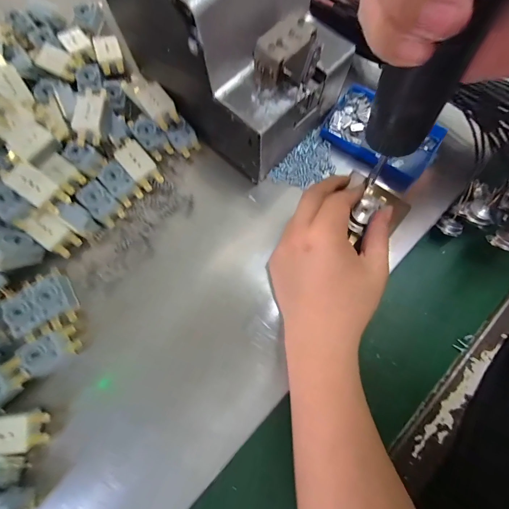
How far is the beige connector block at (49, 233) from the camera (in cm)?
27.2
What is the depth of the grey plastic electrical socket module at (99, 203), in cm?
28.0
